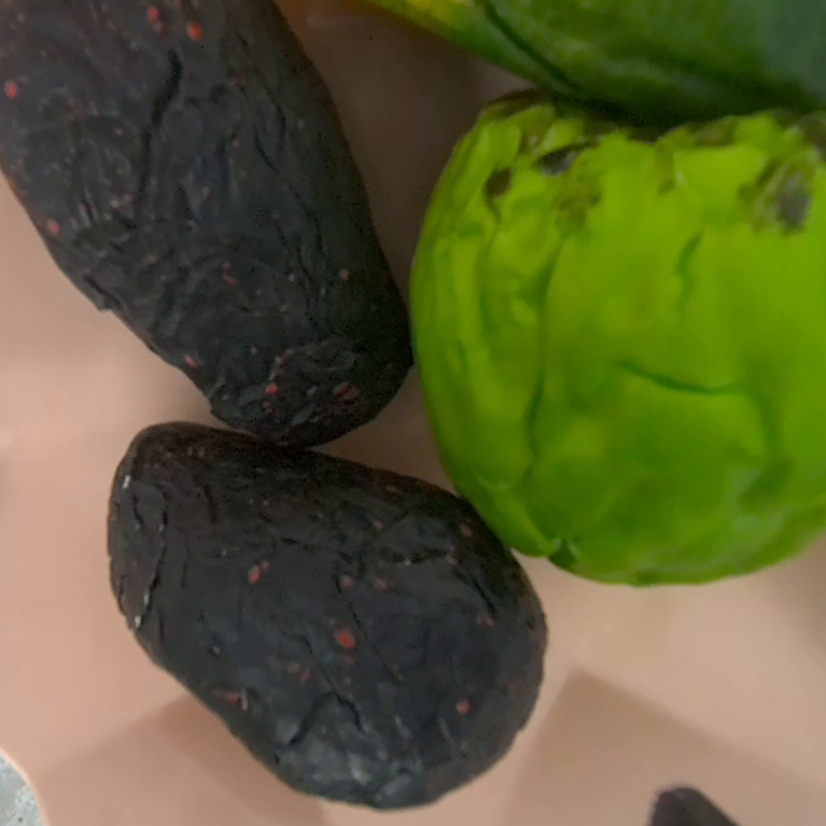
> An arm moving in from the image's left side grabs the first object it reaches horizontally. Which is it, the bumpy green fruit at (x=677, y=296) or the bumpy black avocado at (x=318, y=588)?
the bumpy black avocado
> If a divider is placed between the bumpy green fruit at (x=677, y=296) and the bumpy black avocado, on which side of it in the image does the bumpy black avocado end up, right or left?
left
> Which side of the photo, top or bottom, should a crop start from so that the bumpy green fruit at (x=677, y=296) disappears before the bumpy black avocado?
top
